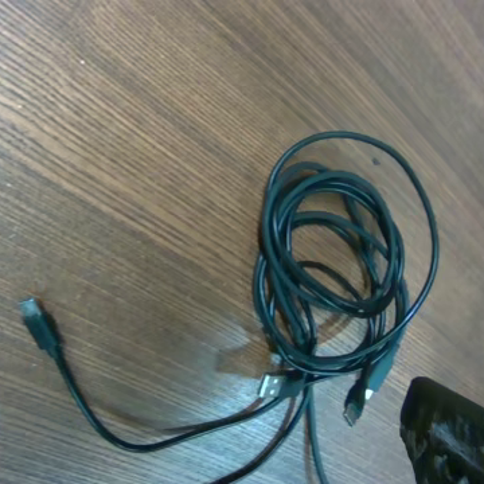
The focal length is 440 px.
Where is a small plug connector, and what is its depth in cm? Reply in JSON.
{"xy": [38, 317], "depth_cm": 18.1}
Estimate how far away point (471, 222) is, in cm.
31.8
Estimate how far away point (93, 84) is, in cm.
18.7
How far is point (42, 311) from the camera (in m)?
0.184
